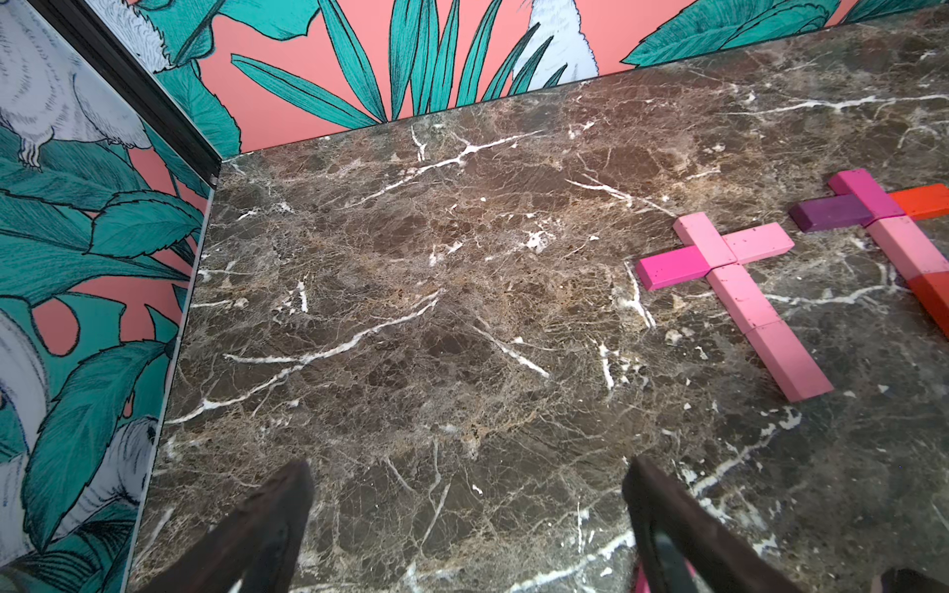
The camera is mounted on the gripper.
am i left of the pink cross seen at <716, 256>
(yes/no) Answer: yes
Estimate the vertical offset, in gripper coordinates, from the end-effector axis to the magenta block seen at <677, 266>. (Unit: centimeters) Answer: down 4.3 cm
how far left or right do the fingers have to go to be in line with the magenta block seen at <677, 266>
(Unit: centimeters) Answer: right 20.9 cm
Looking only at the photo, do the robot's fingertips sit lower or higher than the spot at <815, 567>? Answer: higher
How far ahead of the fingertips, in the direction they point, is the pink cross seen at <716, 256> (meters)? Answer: 0.245 m
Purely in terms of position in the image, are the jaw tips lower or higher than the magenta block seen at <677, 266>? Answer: lower
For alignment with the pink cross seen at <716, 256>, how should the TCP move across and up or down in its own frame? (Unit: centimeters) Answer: right 24.9 cm / down 3.5 cm
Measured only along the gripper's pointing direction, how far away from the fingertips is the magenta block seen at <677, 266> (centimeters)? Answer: 23.9 cm
